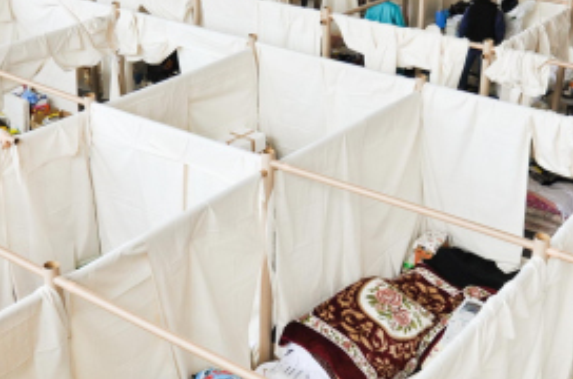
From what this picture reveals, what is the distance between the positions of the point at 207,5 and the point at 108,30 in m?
1.24

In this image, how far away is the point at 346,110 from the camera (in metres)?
7.65

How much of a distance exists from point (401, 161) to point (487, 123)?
760 mm

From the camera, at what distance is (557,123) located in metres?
6.50

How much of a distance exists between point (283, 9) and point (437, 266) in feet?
10.4

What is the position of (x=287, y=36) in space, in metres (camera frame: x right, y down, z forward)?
(0.01, -1.58, 8.91)

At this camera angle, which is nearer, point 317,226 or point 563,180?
point 317,226

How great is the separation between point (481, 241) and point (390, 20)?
437cm

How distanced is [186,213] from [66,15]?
4469mm

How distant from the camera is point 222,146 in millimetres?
5991

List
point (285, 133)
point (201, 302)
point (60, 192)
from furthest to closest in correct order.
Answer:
1. point (285, 133)
2. point (60, 192)
3. point (201, 302)

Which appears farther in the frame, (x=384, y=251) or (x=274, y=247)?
(x=384, y=251)

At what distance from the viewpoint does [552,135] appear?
21.5 ft

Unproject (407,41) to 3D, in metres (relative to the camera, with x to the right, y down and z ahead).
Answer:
(1.15, -1.41, 8.19)

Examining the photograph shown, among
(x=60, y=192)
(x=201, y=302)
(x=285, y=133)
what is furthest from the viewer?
(x=285, y=133)

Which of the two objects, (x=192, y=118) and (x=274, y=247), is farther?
(x=192, y=118)

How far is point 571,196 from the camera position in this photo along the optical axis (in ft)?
26.7

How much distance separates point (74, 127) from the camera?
6.55 metres

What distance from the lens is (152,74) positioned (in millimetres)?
10920

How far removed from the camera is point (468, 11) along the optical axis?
10.4 m

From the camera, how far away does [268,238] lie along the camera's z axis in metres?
5.94

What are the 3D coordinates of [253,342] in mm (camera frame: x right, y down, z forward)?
(-230, 1083, 6415)

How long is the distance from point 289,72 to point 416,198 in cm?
161
